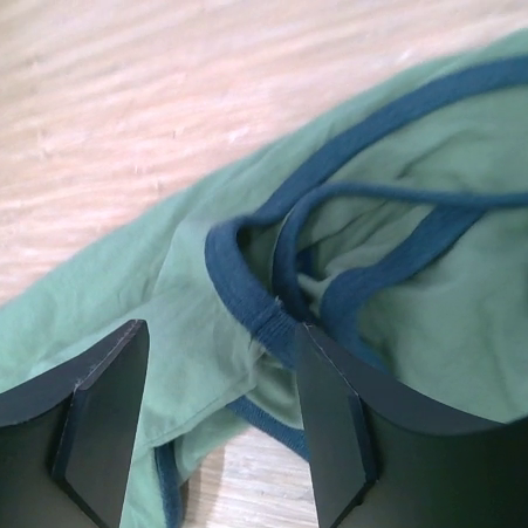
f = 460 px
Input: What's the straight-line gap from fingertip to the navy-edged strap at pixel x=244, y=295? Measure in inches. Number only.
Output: 1.7
